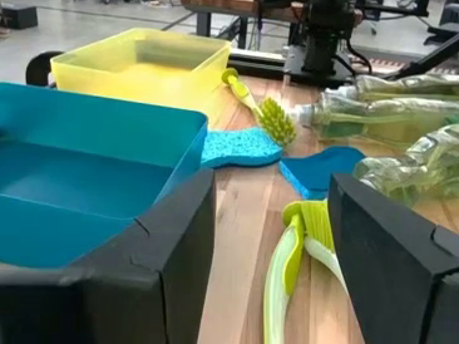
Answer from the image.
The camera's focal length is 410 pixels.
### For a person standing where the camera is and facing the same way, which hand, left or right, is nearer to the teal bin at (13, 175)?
left

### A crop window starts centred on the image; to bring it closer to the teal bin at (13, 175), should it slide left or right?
left

